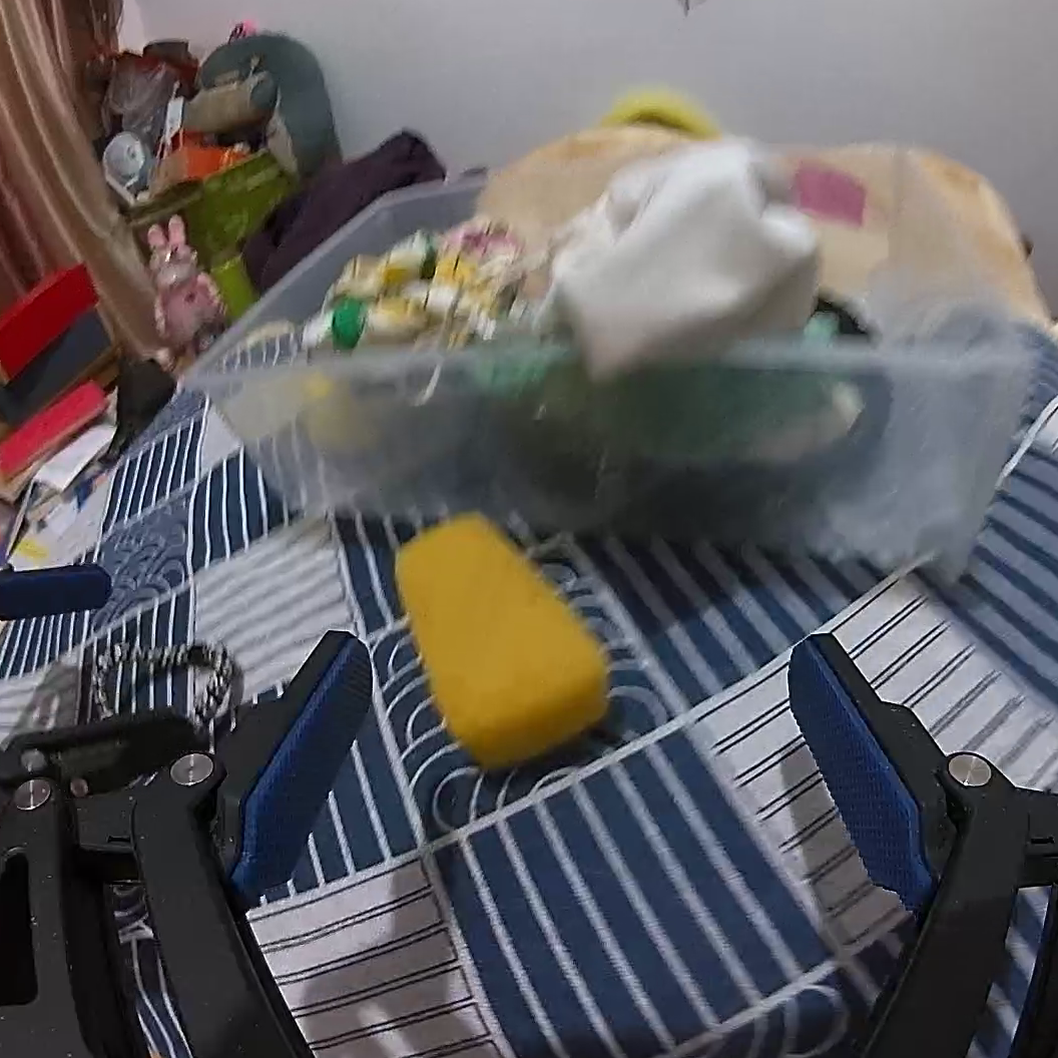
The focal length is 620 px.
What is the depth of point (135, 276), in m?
1.383
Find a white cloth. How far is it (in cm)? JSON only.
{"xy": [696, 256], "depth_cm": 11.9}
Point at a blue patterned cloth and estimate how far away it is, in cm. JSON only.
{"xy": [646, 922], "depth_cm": 11.1}
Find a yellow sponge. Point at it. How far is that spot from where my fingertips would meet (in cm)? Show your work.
Where the fingertips would meet: at (580, 657), depth ≈ 12.9 cm
Yellow sponge: at (513, 663), depth ≈ 13.3 cm
Forward = object depth − fingertip depth = 13.3 − 12.9 = 0.4 cm
Right of the fingertips ≈ -1.5 cm
Down from the fingertips ≈ 0.3 cm
Total distance = √(forward² + right² + down²) = √(0.4² + (-1.5)² + 0.3²) = 1.6 cm
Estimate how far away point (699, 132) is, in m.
1.286
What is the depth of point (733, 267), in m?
0.119
